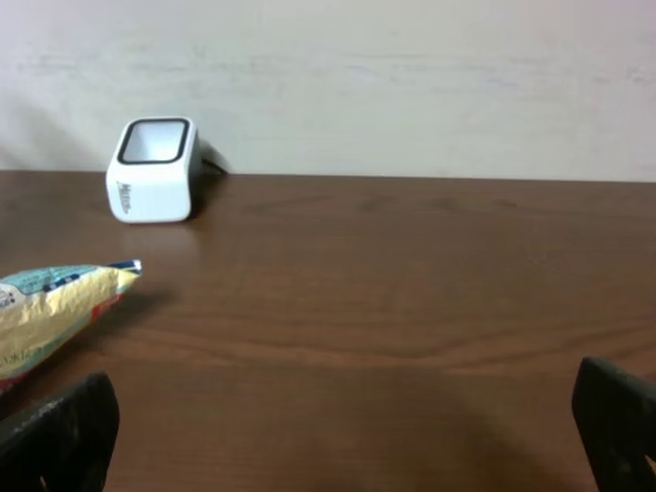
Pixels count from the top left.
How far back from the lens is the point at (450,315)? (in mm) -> roughly 358mm
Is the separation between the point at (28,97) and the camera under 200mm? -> no
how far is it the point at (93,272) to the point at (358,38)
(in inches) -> roughly 15.1in
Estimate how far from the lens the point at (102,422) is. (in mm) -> roughly 89mm
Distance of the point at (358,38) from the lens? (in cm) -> roughly 51.6cm
